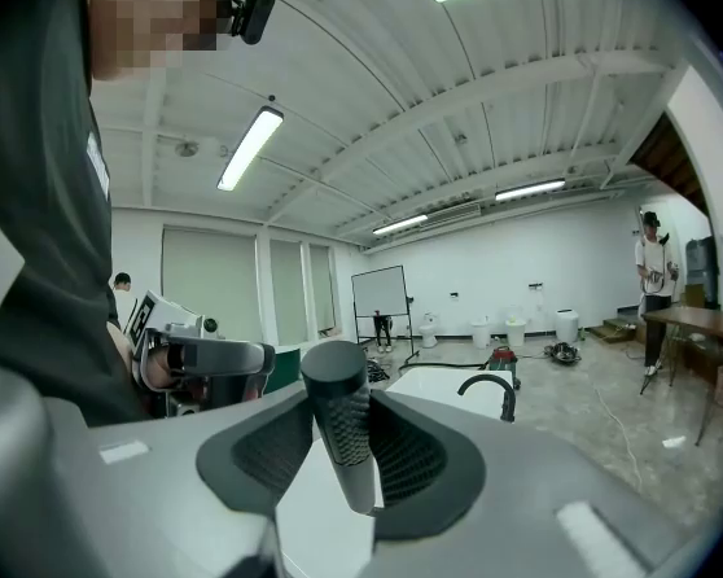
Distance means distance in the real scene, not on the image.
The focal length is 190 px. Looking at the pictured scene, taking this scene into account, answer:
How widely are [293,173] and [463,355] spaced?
4.032 meters

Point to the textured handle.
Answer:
(340,415)

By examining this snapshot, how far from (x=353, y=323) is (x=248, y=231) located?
333.3 cm

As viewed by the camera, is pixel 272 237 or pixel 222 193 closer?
pixel 222 193

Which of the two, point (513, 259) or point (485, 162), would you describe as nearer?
point (485, 162)

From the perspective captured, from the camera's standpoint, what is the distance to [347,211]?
3883 mm

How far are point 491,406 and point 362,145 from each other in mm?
2679

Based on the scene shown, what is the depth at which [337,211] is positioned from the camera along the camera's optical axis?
381.5 centimetres

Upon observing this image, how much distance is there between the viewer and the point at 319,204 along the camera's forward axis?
337.7cm

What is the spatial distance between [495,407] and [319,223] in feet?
14.176

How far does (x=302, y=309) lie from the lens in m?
4.130

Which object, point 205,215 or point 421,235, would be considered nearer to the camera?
point 205,215

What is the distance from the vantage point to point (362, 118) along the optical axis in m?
1.659

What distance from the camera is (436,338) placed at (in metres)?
4.815

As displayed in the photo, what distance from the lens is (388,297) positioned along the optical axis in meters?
3.892

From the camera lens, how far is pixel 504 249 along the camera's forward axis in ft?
12.661

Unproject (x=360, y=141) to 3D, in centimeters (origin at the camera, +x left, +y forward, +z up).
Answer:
(-1.7, 194.0, 166.4)

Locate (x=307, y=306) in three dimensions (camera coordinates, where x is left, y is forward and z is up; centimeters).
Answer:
(118.1, 419.5, -38.3)
